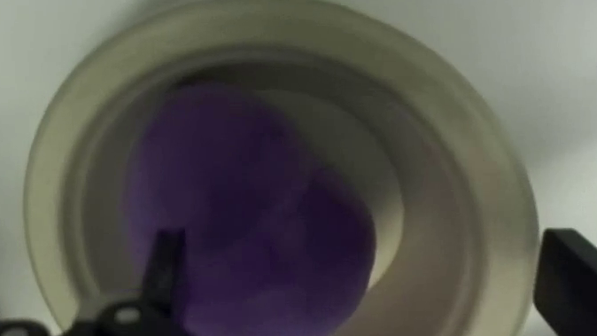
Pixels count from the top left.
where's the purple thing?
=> it's inside the round bowl.
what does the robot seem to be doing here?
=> picking up or placing an object
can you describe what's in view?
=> a rounded purple object sits in a beige or greyish bowl on a pale surface. black gripper fingers show at the left and right edges of the view. the picture is a bit blurry and seems to be taken from above.
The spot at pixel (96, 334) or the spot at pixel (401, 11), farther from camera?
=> Farther: the spot at pixel (401, 11)
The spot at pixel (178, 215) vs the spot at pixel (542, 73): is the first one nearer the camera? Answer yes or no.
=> yes
